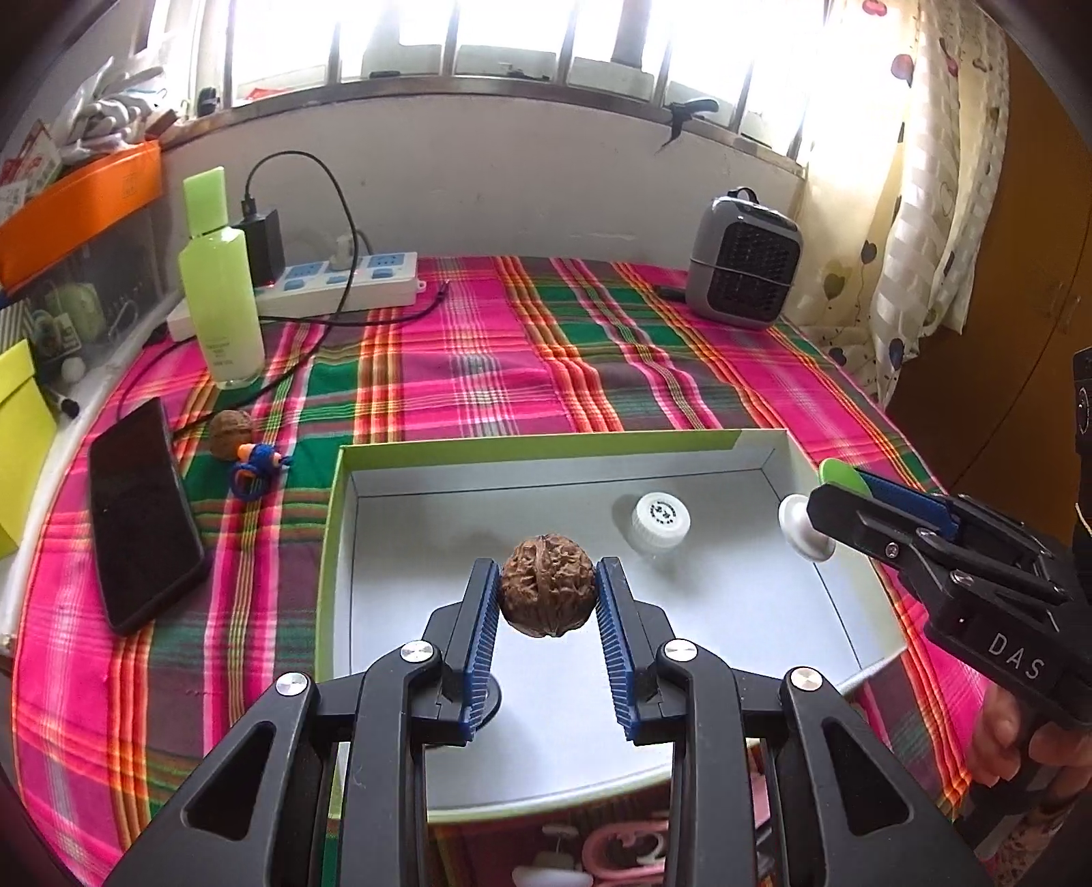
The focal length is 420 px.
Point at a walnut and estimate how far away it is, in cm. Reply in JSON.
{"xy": [547, 583], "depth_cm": 10.7}
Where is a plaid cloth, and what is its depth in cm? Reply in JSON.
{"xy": [532, 346], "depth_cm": 30.6}
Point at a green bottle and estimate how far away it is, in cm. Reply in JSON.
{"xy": [213, 266], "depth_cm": 17.5}
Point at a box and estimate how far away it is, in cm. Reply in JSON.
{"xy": [415, 512], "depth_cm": 19.0}
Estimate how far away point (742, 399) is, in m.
0.298
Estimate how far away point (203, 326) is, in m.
0.194
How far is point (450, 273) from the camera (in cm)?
38.6
